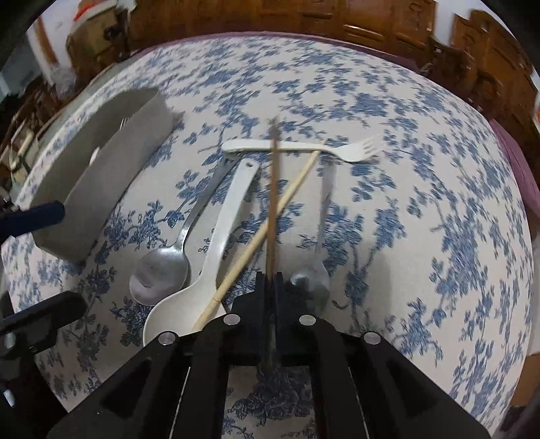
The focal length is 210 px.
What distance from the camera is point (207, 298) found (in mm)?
125

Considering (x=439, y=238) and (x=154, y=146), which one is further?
(x=154, y=146)

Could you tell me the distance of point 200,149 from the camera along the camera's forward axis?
0.189 m

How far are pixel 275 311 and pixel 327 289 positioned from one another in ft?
0.166

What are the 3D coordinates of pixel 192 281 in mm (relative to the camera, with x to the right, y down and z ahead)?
(-54, 37, 137)

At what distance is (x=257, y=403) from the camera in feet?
0.327

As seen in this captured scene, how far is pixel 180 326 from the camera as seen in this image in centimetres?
11.6

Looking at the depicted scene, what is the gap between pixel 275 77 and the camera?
0.247 m

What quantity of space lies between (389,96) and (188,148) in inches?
11.50

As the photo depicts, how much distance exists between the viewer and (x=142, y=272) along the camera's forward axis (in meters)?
0.140

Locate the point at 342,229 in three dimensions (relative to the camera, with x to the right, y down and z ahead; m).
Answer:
(0.054, 0.001, 0.147)

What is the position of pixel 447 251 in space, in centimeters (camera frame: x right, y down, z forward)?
(15.7, 2.0, 13.2)

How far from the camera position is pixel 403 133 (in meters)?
0.192

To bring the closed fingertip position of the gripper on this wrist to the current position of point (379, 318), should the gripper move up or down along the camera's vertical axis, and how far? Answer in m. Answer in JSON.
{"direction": "down", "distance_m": 0.025}

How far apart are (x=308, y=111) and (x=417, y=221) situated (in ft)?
0.531

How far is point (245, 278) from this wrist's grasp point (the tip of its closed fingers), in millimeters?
18

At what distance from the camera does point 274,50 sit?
310 mm

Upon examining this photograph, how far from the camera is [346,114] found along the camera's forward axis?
0.203 metres

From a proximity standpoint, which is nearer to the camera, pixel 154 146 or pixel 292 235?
pixel 292 235

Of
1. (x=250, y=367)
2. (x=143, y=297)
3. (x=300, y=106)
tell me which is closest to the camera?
(x=250, y=367)

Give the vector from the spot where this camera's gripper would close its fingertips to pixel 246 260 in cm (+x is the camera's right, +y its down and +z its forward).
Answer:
(-1.6, -1.5, 0.8)

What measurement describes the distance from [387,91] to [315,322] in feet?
1.123

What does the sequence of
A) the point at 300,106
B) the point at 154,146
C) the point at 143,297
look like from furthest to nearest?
the point at 300,106 > the point at 154,146 > the point at 143,297

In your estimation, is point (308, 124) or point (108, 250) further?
point (308, 124)

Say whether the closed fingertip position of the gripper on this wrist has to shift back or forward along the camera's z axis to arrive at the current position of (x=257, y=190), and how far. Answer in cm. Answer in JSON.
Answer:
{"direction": "forward", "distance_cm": 3.5}

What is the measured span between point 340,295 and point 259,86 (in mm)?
268

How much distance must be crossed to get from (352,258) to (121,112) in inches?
13.24
